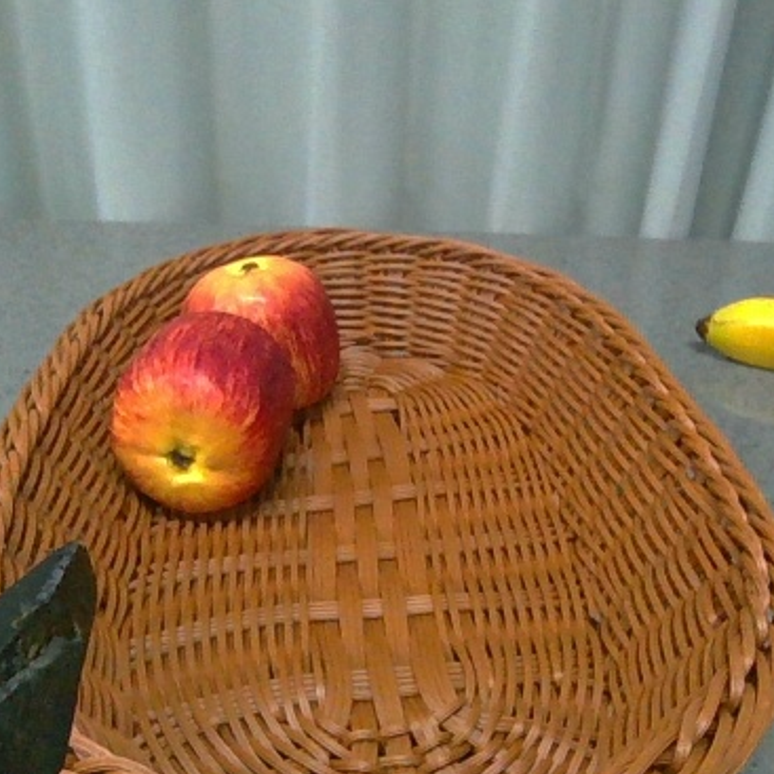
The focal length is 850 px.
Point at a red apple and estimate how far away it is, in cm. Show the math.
Location: (271, 292)
Opposite edges: (220, 265), (338, 368)
Span in the image = sqrt((338 - 220)**2 + (368 - 265)**2) = 157 px
Physical span ~ 6.8 cm
Depth = focal length * physical span / span in the image = 850 * 6.8 / 157 = 36.8 cm
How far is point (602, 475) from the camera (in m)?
0.32
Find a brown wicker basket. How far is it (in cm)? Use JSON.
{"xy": [488, 640], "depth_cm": 27.5}
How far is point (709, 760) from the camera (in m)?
0.18
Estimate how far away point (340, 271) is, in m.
0.44
